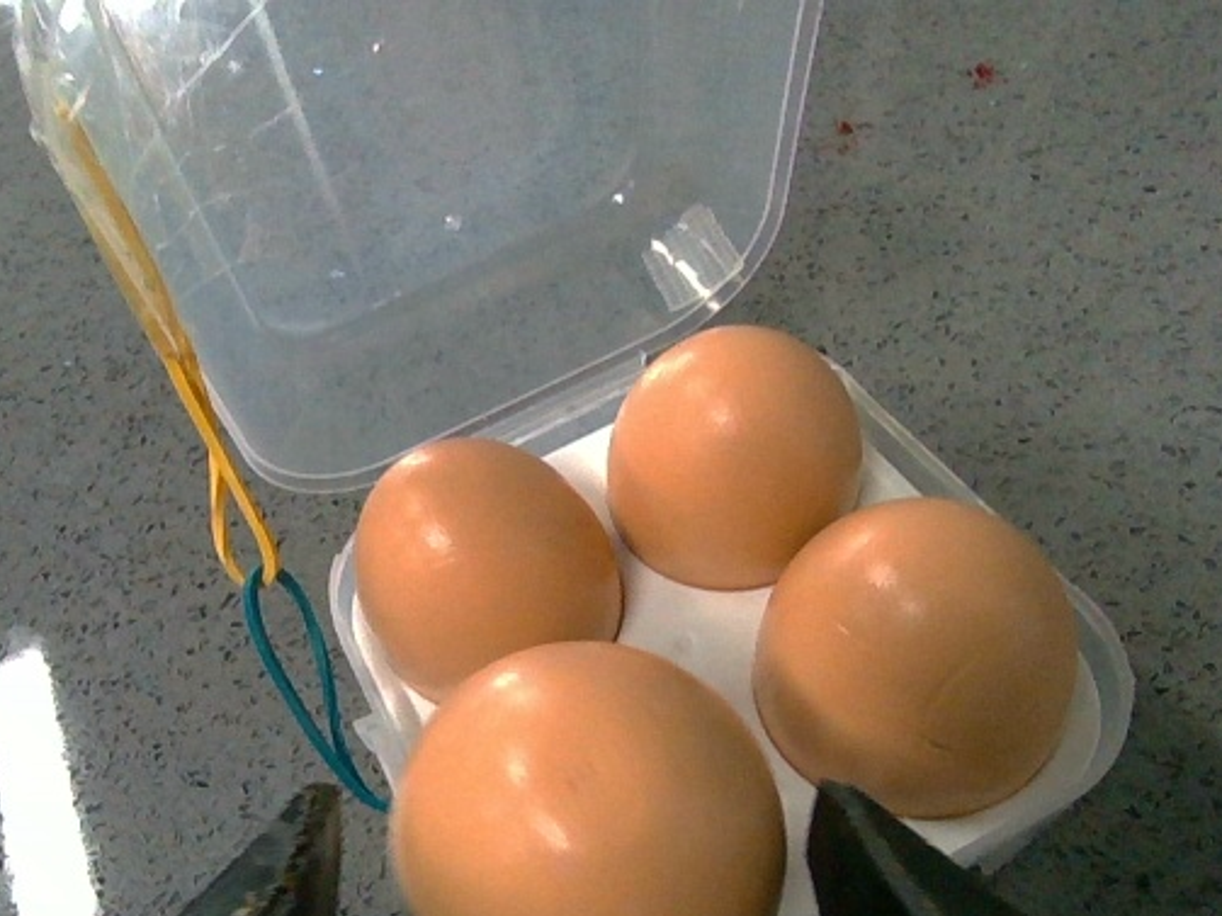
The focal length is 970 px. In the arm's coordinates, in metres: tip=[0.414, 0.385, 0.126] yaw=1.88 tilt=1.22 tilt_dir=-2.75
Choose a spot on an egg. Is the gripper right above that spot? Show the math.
Egg: pixel (589, 839)
Spot straight below the gripper: (556, 812)
Error right in the image ≈ 0.004 m
Error up in the image ≈ -0.008 m
Image right, in the arm's axes = (cos(yaw), sin(yaw)) = (cos(1.88), sin(1.88)) = (-0.304, 0.953)
Image up, in the arm's axes = (-sin(yaw), cos(yaw)) = (-0.953, -0.304)
Move = error right × image right + error up × image up = 0.004 × (-0.304, 0.953) + (-0.008) × (-0.953, -0.304) = (0.006, 0.006) m
Target = tip + move = (0.414, 0.385) + (0.006, 0.006) = (0.420, 0.391) m
Distance to move = √(0.006² + 0.006²) = 0.008 m
Lined up (within 0.02 m)? 0.008 < 0.02, so yes
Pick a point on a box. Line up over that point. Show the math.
Box: pixel (1087, 732)
Spot straight below the gripper: (556, 812)
Error right in the image ≈ 0.066 m
Error up in the image ≈ 0.021 m
Image right, in the arm's axes = (cos(yaw), sin(yaw)) = (cos(1.88), sin(1.88)) = (-0.304, 0.953)
Image up, in the arm's axes = (-sin(yaw), cos(yaw)) = (-0.953, -0.304)
Move = error right × image right + error up × image up = 0.066 × (-0.304, 0.953) + 0.021 × (-0.953, -0.304) = (-0.040, 0.057) m
Target = tip + move = (0.414, 0.385) + (-0.040, 0.057) = (0.374, 0.442) m
Distance to move = √((-0.040)² + 0.057²) = 0.070 m
Lined up to begin with (within 0.02 m)? 0.070 ≥ 0.02, so no
